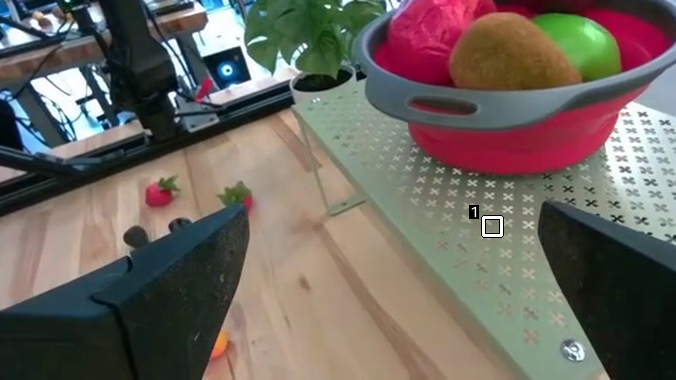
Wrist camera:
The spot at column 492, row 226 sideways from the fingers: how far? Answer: Maybe 60 millimetres right.
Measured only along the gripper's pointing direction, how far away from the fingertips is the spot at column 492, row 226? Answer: 101 millimetres or so.
